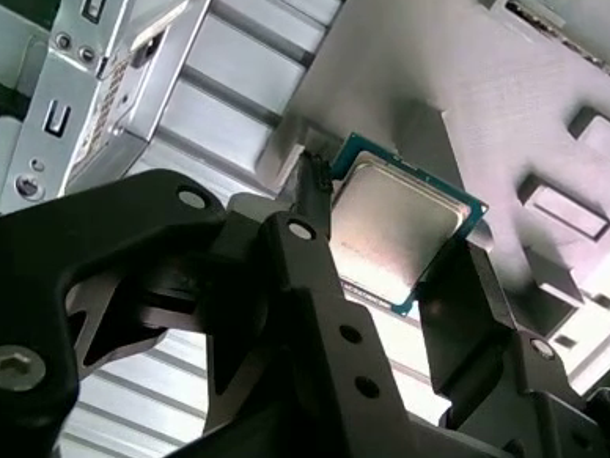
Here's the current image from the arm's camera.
[request] Which has the larger distance to the camera, point (543, 95) or point (307, 315)?
A: point (543, 95)
B: point (307, 315)
[reply] A
[request] How far are point (30, 400) and point (371, 202) from each other?
A: 9.6 centimeters
B: 4.7 centimeters
C: 2.3 centimeters
[reply] A
[request] Looking at this photo, what's the depth of point (371, 202)?
A: 14.6 centimeters
B: 9.0 centimeters
[reply] A
[request] What depth would a depth sensor at the camera report for point (334, 213)?
A: 1.6 centimeters
B: 3.4 centimeters
C: 7.1 centimeters
D: 14.8 centimeters
[reply] D
[request] Estimate the distance between the camera and point (30, 400).
A: 10.4 centimeters
B: 6.5 centimeters
[reply] B
[request] How far off is point (313, 16) from whoever took this picture?
A: 75.9 centimeters
B: 33.8 centimeters
C: 22.6 centimeters
D: 50.7 centimeters
[reply] B
[request] how far apart point (334, 213) and point (313, 16)
A: 13.2 centimeters
B: 21.8 centimeters
[reply] B
[request] What distance is point (82, 22) from the camera at?
A: 38.0 centimeters
B: 17.7 centimeters
[reply] B
